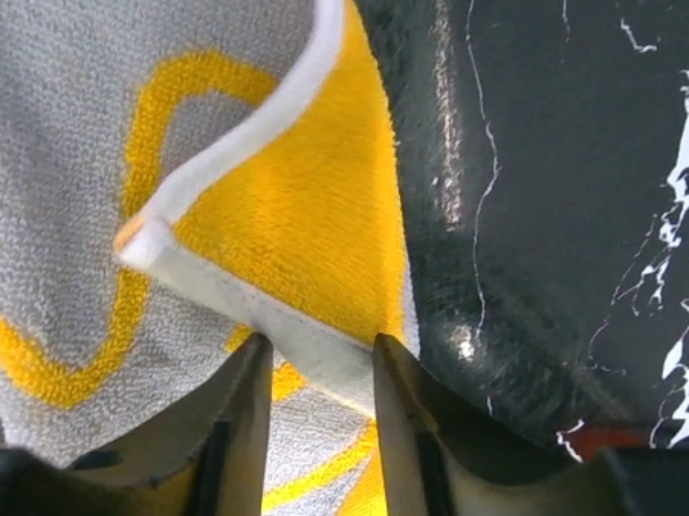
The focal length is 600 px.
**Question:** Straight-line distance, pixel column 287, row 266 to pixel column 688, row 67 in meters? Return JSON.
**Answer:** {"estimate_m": 0.11}

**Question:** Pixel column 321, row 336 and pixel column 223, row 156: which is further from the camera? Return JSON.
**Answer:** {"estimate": "pixel column 321, row 336"}

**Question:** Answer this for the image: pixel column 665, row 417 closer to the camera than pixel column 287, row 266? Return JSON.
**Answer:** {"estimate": false}

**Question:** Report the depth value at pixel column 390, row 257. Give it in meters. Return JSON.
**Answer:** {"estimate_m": 0.14}

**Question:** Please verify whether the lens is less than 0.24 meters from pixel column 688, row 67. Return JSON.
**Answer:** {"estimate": true}

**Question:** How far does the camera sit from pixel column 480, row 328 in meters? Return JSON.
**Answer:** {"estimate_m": 0.18}

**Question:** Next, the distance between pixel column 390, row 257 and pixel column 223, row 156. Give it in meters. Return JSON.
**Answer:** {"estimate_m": 0.05}

